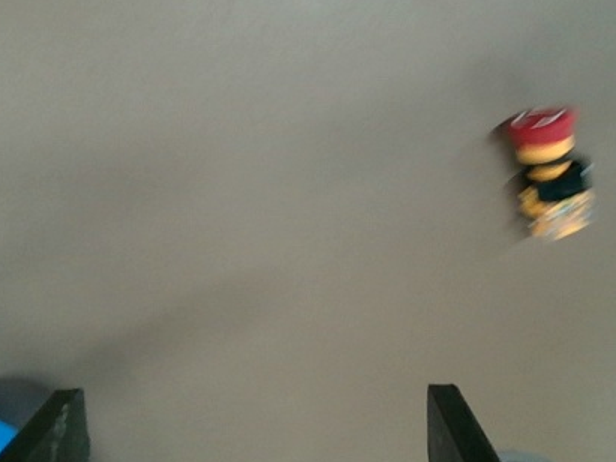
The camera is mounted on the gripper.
Prompt: depth from camera for the surface at (465, 111)
Report lengths in inches. No need to be exact. Digits only.
Response: 14

Prompt: The surface at (457, 368) is less than 24 in from camera, true? Return a boolean.
Response: true

Prompt: I'd like the distance from the camera to the surface at (125, 441). Report lengths in inches. No need to be exact. Digits only.
Response: 14

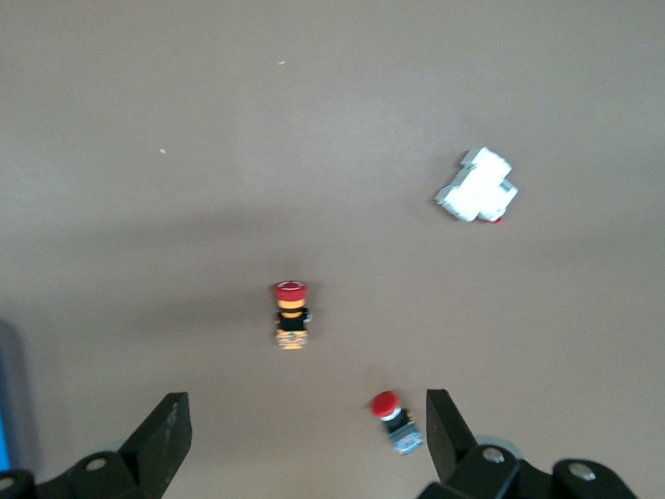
Prompt: depth from camera for the surface at (194, 115)
Report lengths in inches. No need to be exact. Digits only.
Response: 18

Prompt: The surface at (27, 133) is less than 30 in from camera, true? Return a boolean.
Response: true

Prompt: I'd like the distance from the camera to the surface at (458, 385). Report lengths in inches. No need to be exact. Digits only.
Response: 21

